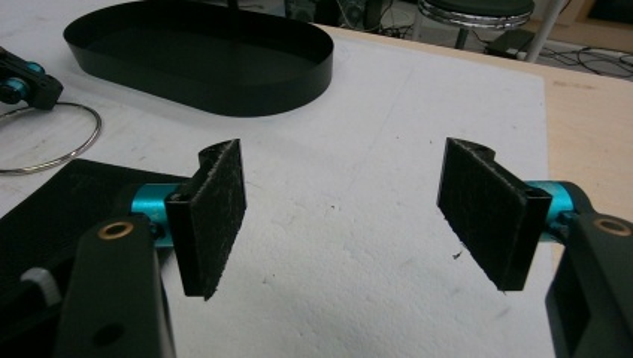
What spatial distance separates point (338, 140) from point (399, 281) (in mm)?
120

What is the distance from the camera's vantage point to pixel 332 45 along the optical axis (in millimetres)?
308

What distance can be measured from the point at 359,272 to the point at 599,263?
121 millimetres

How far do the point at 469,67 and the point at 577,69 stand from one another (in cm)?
183.7

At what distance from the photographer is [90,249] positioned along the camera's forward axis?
6.6 centimetres

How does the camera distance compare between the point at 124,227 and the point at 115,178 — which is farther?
the point at 115,178

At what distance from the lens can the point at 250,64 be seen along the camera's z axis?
343 millimetres

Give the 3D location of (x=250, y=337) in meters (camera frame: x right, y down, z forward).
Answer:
(-0.030, 0.072, 0.147)

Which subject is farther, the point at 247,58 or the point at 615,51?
the point at 615,51

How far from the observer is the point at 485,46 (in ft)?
6.092

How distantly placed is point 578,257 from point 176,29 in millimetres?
465

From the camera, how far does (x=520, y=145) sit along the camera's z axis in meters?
0.246

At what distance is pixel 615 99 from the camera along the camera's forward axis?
318 millimetres

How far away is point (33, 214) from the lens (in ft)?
0.569

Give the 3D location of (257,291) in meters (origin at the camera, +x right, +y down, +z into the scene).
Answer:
(-0.029, 0.056, 0.163)

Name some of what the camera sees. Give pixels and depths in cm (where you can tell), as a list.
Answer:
- key ring [67, 146]
- tray [202, 57]: 35.4 cm
- case [73, 194]: 18.3 cm
- bare mat [417, 112]: 27.9 cm

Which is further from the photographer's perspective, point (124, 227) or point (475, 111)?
point (475, 111)

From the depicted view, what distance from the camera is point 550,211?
0.253ft
